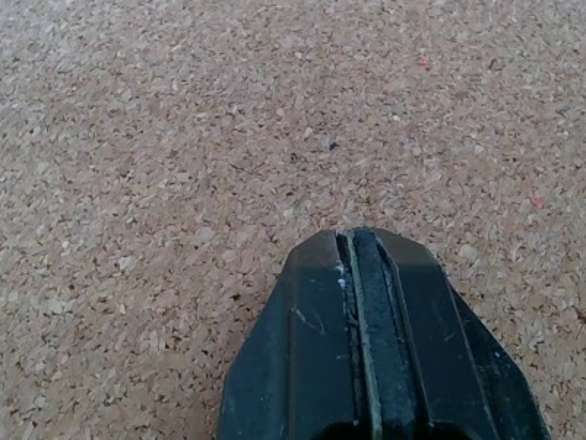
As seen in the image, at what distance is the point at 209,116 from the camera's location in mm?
130

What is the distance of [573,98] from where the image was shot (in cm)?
13.3

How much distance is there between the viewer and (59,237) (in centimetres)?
11.3

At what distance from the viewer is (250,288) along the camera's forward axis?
107 mm

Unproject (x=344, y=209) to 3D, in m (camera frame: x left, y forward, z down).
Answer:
(-0.010, 0.116, -0.002)

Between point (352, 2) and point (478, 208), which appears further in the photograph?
point (352, 2)

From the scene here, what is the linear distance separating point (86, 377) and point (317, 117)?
72 millimetres

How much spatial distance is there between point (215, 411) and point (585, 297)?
0.069 metres

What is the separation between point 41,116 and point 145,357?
65 mm

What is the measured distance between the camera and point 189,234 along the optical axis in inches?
4.45

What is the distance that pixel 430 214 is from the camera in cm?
11.5

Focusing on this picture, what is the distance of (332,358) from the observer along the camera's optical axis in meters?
0.065

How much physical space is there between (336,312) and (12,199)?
0.079 metres

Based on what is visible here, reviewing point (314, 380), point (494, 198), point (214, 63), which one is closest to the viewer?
point (314, 380)

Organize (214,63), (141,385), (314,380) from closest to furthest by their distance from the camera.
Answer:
1. (314,380)
2. (141,385)
3. (214,63)

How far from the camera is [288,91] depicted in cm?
13.4

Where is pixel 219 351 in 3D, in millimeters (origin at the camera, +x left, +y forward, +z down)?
(13, 100, 23)

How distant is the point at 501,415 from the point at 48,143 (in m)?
0.106

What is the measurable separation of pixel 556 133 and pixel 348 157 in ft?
0.155

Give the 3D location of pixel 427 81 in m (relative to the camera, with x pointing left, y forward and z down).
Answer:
(-0.032, 0.136, -0.033)

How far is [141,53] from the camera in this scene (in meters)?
0.142

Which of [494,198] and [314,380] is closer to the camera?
[314,380]

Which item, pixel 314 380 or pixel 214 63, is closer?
pixel 314 380
